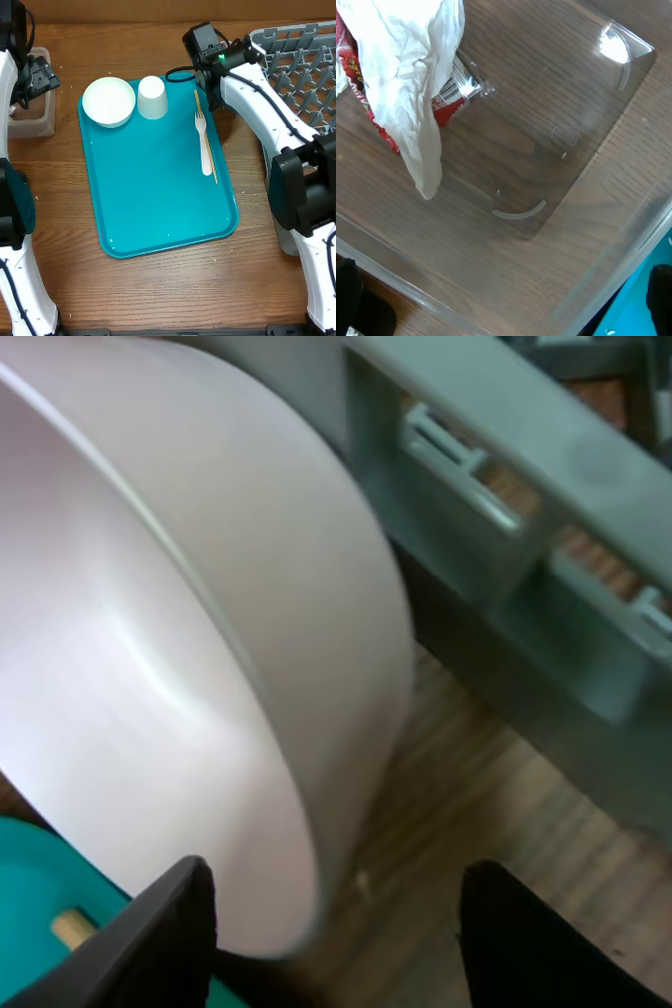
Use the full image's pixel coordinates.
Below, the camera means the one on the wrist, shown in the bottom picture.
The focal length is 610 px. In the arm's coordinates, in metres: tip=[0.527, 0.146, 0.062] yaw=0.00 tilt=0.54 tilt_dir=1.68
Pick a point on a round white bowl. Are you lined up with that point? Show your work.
Round white bowl: pixel (118, 653)
Where the gripper would land: (353, 828)
Gap right in the picture ≈ -0.058 m
Gap up in the picture ≈ 0.044 m
Picture right, in the arm's axes = (cos(yaw), sin(yaw)) = (cos(0.00), sin(0.00)) = (1.000, 0.000)
Picture up, in the arm's axes = (-sin(yaw), cos(yaw)) = (0.000, 1.000)
Move = gap right · picture right + gap up · picture up = -0.058 · (1.000, 0.000) + 0.044 · (0.000, 1.000) = (-0.058, 0.044) m
New position = tip + move = (0.527, 0.146) + (-0.058, 0.044) = (0.469, 0.190) m
Distance to move = √((-0.058)² + 0.044²) = 0.073 m
Lined up (within 0.02 m)? 0.073 ≥ 0.02, so no
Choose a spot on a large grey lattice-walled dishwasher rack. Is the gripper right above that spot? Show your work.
Large grey lattice-walled dishwasher rack: pixel (638, 691)
Where the gripper would land: (353, 828)
Gap right in the picture ≈ 0.048 m
Gap up in the picture ≈ 0.031 m
Picture right, in the arm's axes = (cos(yaw), sin(yaw)) = (cos(0.00), sin(0.00)) = (1.000, 0.000)
Picture up, in the arm's axes = (-sin(yaw), cos(yaw)) = (0.000, 1.000)
Move = gap right · picture right + gap up · picture up = 0.048 · (1.000, 0.000) + 0.031 · (0.000, 1.000) = (0.048, 0.031) m
New position = tip + move = (0.527, 0.146) + (0.048, 0.031) = (0.575, 0.177) m
Distance to move = √(0.048² + 0.031²) = 0.057 m
Lined up (within 0.02 m)? 0.057 ≥ 0.02, so no
